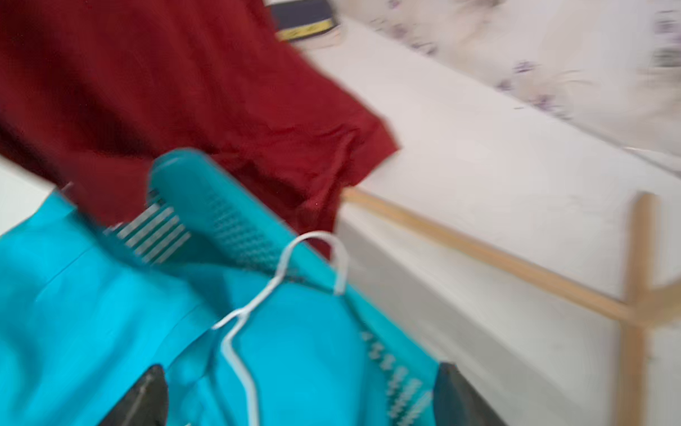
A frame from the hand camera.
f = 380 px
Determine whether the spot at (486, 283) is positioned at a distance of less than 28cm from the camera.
Nope
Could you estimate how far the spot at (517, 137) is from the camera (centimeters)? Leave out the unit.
50.5
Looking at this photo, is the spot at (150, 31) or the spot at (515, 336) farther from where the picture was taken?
spot at (515, 336)
